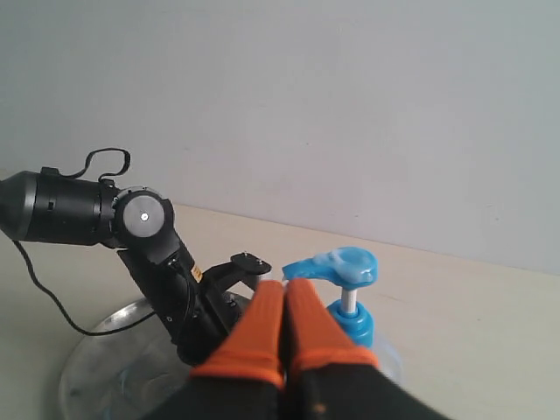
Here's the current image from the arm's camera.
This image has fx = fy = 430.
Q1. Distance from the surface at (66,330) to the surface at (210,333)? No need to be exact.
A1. approx. 0.29 metres

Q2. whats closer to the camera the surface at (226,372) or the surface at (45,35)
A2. the surface at (226,372)

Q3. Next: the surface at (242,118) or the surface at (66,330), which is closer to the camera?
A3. the surface at (66,330)

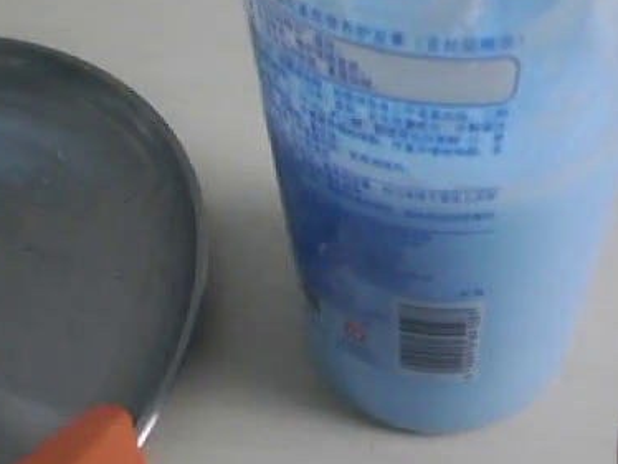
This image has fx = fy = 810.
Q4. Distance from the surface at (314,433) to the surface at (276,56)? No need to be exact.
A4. approx. 0.14 metres

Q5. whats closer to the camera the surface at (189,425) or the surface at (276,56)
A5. the surface at (276,56)

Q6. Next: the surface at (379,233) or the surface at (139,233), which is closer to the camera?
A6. the surface at (379,233)

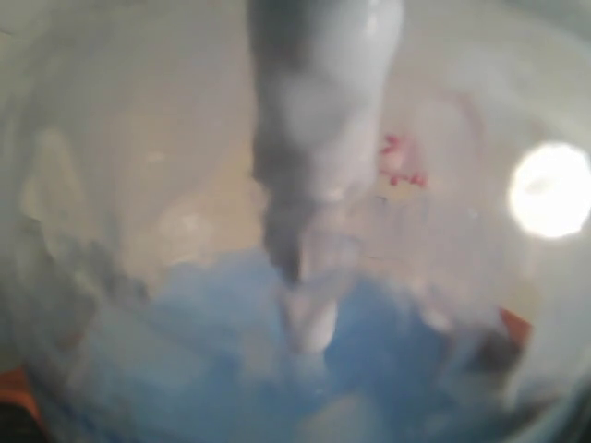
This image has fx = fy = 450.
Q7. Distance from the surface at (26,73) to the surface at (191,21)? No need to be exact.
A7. approx. 0.15 metres

